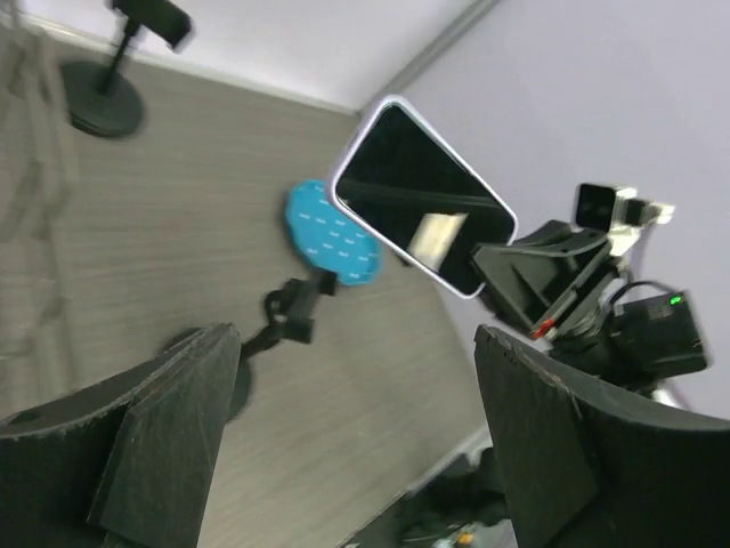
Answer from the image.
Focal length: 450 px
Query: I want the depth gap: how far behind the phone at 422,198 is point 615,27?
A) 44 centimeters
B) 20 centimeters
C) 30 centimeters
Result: A
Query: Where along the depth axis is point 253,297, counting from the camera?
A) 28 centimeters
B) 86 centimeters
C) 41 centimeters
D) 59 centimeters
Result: D
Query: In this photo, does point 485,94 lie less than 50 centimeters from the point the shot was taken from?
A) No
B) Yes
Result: A
